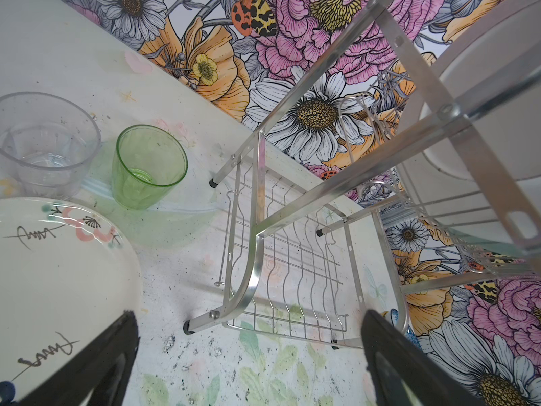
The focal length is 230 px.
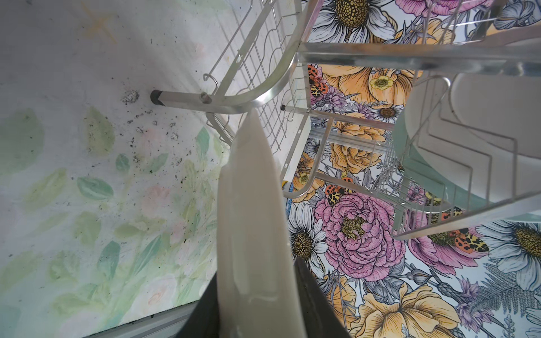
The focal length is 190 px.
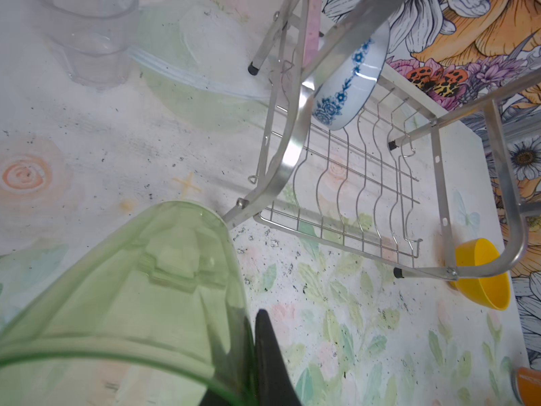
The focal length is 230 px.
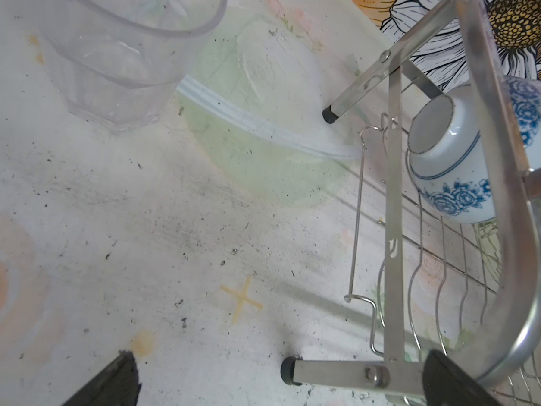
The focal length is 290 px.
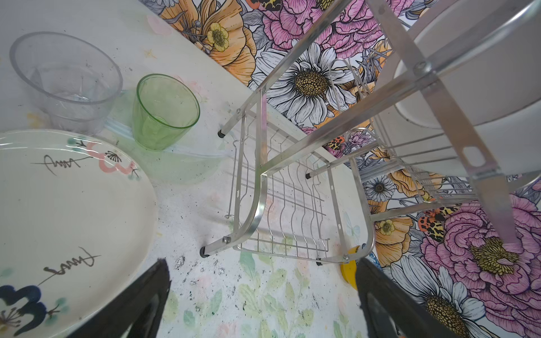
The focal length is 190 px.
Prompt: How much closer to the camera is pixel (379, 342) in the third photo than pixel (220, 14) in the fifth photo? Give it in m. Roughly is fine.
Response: 0.11 metres.

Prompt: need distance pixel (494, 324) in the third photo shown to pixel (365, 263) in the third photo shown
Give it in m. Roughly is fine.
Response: 0.37 metres.

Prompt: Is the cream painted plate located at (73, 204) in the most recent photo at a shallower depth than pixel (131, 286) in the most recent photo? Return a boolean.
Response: False

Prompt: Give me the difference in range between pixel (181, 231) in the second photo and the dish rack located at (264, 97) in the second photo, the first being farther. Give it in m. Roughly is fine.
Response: 0.15 metres.

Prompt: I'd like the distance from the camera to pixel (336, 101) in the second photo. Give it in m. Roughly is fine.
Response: 0.78 metres.

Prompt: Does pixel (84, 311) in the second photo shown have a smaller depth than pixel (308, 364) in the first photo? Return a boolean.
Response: True

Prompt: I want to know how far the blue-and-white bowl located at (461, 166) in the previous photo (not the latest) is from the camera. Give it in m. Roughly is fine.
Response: 0.20 metres.

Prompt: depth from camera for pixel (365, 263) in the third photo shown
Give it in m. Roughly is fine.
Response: 0.37 metres.

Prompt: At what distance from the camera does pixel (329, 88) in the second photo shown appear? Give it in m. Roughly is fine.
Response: 0.73 metres.

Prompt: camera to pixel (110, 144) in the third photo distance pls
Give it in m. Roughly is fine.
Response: 0.22 metres.

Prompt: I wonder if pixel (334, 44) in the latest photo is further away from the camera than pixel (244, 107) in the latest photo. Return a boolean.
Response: True

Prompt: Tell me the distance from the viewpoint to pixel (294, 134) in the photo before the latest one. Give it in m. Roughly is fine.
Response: 0.27 metres.

